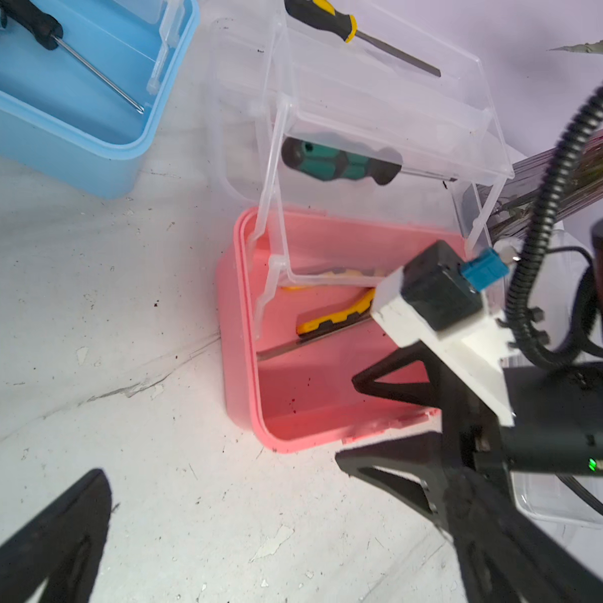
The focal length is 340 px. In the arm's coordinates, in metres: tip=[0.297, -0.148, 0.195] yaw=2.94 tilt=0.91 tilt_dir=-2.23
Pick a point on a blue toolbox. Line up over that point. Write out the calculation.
Blue toolbox: pixel (18, 121)
Going straight down, the gripper lands at: (164, 444)
Offset right in the image: about -0.110 m
Offset up in the image: about 0.169 m
Image right, in the arm's axes = (cos(yaw), sin(yaw)) = (cos(2.94), sin(2.94)) = (-0.980, 0.200)
Image up, in the arm's axes = (-sin(yaw), cos(yaw)) = (-0.200, -0.980)
Move = offset right * image right + offset up * image up = -0.110 * (-0.980, 0.200) + 0.169 * (-0.200, -0.980) = (0.074, -0.188) m
Goal = tip + move = (0.297, -0.148) + (0.074, -0.188) = (0.371, -0.336) m
Length of the move = sqrt(0.074^2 + (-0.188)^2) = 0.202 m
Lined up already (within 0.02 m)? 0.202 >= 0.02, so no
